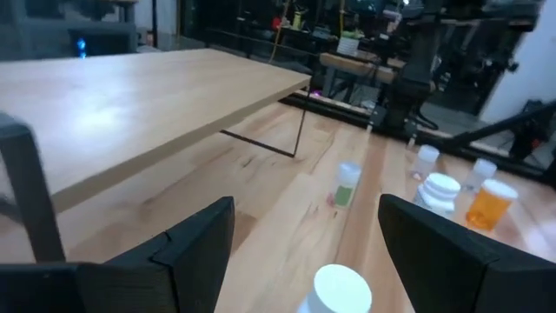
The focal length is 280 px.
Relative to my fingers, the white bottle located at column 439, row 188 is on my right.
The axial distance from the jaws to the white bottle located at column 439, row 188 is 0.216 m.
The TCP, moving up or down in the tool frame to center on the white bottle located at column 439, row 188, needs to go 0.095 m down.
